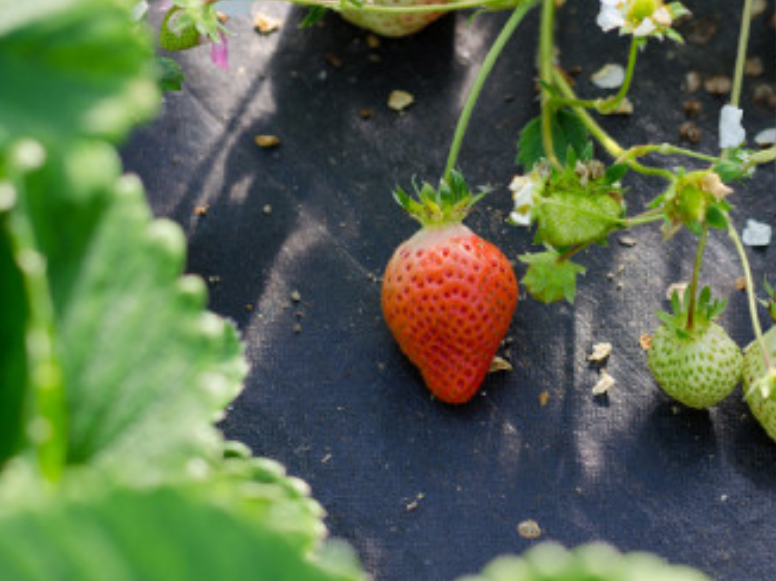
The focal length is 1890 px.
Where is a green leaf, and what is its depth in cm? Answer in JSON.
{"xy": [129, 320], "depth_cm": 31.8}
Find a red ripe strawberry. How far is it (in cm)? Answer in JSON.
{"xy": [448, 294], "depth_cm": 47.0}
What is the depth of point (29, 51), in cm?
30.5
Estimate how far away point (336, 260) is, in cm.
50.1
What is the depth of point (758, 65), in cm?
53.1
